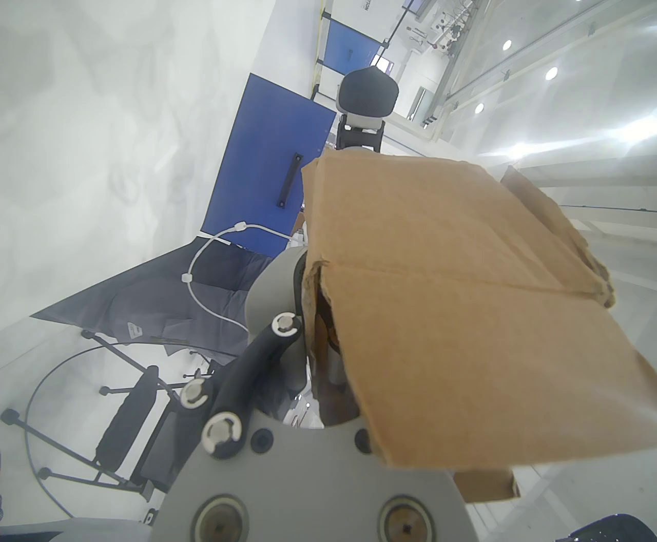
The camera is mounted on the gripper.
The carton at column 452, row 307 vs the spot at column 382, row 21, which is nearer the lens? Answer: The carton at column 452, row 307.
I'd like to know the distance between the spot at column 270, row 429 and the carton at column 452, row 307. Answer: Approx. 6.4 centimetres.
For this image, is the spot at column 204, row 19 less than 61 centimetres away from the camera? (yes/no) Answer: Yes.
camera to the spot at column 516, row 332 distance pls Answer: Approx. 7.4 centimetres.
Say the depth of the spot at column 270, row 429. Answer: Approx. 6.1 centimetres.
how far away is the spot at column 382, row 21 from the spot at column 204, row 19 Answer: Approx. 481.9 centimetres.
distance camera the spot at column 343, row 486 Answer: Approx. 5.0 centimetres.
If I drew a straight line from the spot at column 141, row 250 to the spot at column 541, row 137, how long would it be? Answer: Approx. 624.2 centimetres.
